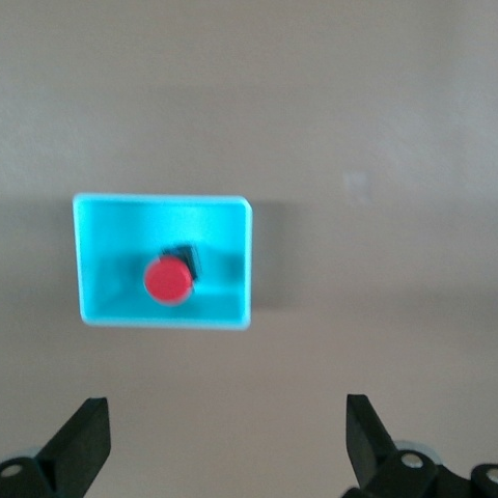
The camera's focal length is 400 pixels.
In the wrist view, the vertical jog that puts the tool tip in line with the red button @ (169, 281) is 1.0 inches up.
The axial distance from the jaws to the red button @ (169, 281) is 6.7 inches.
From the hand's current position, the red button @ (169, 281) is to the left.
